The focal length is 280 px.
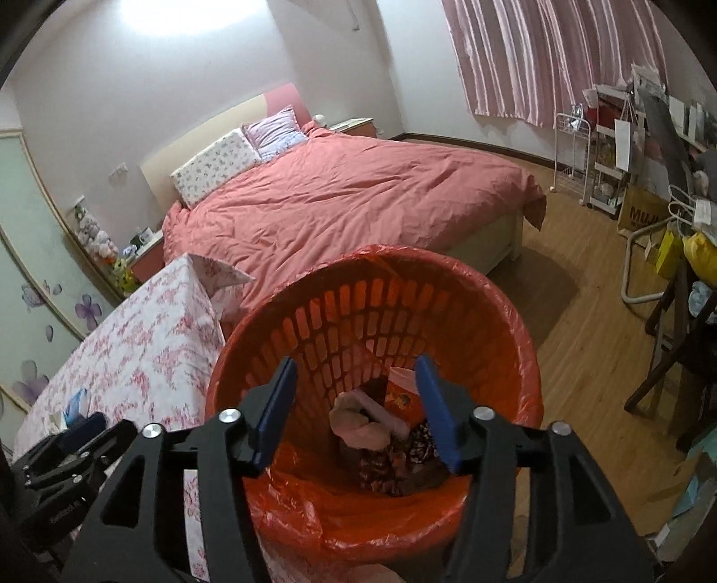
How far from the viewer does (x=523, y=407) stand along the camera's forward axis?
138mm

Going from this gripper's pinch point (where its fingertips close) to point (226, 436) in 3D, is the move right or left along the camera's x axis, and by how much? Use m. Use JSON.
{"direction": "left", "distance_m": 0.038}

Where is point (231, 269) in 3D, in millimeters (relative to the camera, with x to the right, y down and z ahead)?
(-276, -50, 559)

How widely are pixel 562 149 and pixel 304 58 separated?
2.327 metres

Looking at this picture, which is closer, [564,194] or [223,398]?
[223,398]

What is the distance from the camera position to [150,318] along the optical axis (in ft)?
1.067

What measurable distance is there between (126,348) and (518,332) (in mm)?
473

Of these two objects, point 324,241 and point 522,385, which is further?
point 324,241

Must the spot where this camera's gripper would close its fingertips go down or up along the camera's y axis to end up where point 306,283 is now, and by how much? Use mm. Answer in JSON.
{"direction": "up", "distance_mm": 47}

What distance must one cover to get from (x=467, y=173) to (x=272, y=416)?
100.9cm

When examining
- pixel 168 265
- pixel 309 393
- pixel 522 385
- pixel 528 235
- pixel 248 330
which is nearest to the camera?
pixel 522 385

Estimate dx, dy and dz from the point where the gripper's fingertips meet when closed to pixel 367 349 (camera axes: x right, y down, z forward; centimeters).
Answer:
(1.2, 4.0, 24.3)

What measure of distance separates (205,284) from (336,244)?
1.235 feet

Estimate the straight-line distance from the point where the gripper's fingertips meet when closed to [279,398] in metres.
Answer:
0.049

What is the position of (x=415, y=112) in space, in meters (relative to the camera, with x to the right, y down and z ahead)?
(0.613, -1.933, 2.475)

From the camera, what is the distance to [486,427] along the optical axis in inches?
2.65

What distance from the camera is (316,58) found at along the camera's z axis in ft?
6.184

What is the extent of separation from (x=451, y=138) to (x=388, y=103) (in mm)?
803

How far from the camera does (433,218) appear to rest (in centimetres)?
74.5

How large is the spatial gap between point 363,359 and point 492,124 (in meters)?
2.467

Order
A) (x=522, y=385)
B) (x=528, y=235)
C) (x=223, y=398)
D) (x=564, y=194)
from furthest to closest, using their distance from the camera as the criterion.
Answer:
(x=564, y=194) > (x=528, y=235) > (x=223, y=398) > (x=522, y=385)

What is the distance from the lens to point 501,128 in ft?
6.061

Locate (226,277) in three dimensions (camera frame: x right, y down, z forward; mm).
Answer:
(-286, -32, 555)

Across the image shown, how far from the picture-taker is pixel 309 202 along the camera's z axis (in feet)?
3.552

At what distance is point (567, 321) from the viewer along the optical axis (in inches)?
33.97

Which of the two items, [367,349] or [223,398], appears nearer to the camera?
[223,398]

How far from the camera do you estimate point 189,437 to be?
0.062 metres
